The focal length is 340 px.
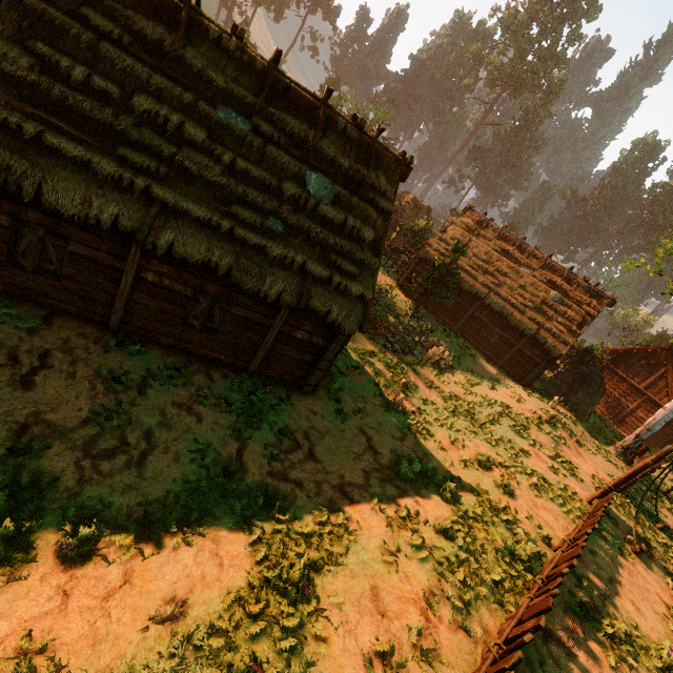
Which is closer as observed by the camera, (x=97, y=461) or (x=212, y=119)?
(x=97, y=461)

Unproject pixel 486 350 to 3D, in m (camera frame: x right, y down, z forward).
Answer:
(11.04, 1.05, 24.78)

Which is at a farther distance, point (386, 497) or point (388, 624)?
point (386, 497)

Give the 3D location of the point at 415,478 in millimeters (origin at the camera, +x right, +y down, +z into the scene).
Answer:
(2306, 4138, 9773)

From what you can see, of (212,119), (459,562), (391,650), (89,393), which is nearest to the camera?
(391,650)

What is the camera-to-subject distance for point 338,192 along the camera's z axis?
33.3 feet

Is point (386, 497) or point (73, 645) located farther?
point (386, 497)

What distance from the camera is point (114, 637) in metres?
4.36

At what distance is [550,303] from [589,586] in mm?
19170

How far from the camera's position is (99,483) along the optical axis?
6227mm

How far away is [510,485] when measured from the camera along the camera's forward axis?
11070mm

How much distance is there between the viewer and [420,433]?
12.4 m

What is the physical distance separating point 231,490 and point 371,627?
3.74 m

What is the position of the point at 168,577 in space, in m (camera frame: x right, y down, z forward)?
(-2.68, 3.85, 5.38)

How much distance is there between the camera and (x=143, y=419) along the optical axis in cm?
768

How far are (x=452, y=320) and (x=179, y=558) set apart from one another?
23767 mm

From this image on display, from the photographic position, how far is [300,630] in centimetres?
505

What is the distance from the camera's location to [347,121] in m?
10.7

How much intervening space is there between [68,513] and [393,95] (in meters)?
78.8

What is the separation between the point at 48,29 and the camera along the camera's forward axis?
7.21m

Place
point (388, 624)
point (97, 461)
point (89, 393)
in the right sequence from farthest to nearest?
point (89, 393) → point (97, 461) → point (388, 624)

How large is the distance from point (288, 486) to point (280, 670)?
3843 mm

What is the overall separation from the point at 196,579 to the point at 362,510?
3.82 metres
